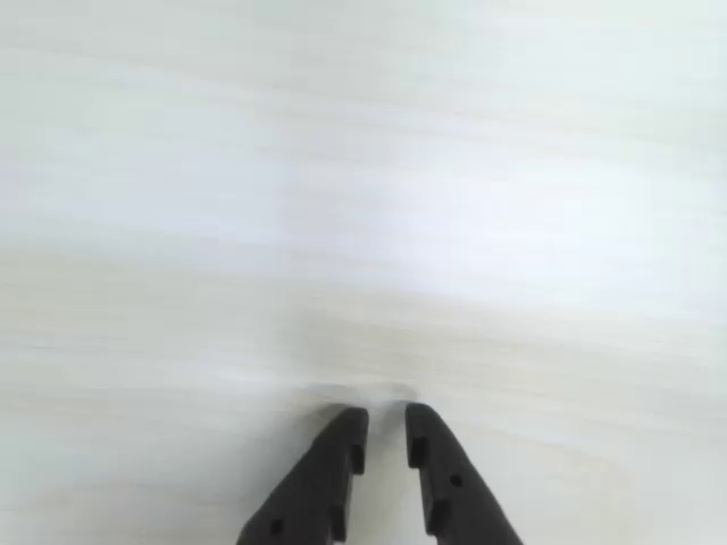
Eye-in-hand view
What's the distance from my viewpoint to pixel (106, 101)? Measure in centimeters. 12.2
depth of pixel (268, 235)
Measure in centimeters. 12.5
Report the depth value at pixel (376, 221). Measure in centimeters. 12.5
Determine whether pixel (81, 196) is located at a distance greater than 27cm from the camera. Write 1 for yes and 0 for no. 0
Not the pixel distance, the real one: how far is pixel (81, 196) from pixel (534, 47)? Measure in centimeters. 15.0
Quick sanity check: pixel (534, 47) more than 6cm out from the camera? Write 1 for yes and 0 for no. 1
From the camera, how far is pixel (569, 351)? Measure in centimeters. 12.8
